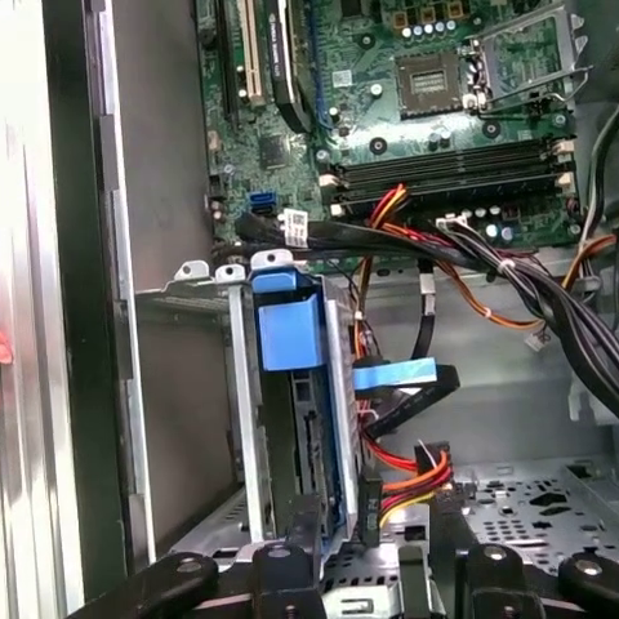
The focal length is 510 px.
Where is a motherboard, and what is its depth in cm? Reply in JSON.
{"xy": [339, 102], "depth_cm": 34.9}
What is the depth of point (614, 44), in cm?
27.3
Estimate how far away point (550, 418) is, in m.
0.339
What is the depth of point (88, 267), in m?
0.199
